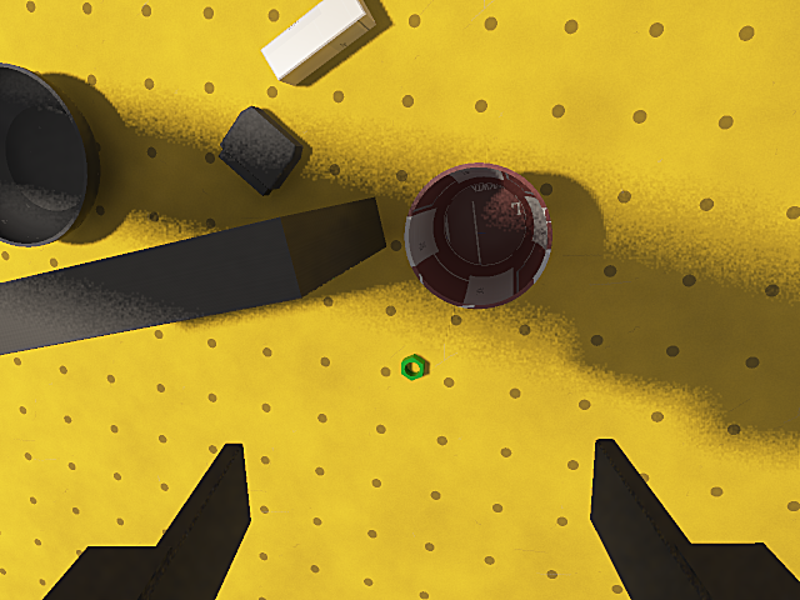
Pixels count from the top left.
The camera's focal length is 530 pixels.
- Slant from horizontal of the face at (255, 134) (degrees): 0°
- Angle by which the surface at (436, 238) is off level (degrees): 77°
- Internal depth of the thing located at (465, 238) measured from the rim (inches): 2in
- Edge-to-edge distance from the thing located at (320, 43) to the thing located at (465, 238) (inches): 3in
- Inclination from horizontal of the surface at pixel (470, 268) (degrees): 75°
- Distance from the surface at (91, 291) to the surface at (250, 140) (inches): 5in
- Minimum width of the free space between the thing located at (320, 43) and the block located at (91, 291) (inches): 3in
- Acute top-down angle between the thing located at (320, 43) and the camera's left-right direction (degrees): 31°
